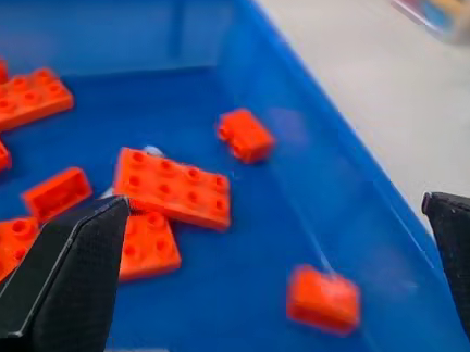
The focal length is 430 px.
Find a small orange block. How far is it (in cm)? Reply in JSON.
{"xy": [190, 195], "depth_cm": 22.2}
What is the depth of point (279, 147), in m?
0.259
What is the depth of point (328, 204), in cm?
22.4
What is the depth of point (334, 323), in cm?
19.8
